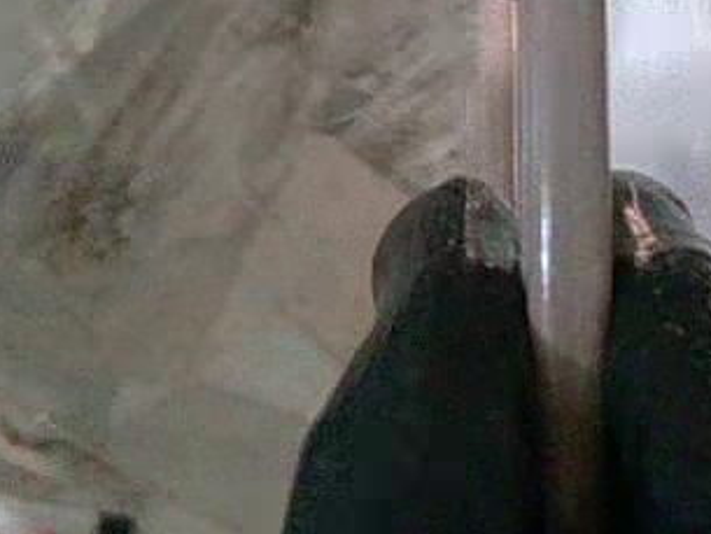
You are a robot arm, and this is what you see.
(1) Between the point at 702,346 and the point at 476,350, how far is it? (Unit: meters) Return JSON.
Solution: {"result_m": 0.015}
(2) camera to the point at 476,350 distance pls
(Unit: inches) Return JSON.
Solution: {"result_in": 2.5}
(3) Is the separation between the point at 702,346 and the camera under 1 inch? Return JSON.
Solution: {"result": false}
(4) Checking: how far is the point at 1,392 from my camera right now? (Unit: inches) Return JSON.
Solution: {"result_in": 41.2}
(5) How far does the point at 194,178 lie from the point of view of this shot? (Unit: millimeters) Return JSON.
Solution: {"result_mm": 1199}
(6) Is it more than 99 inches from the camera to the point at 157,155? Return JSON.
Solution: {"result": false}
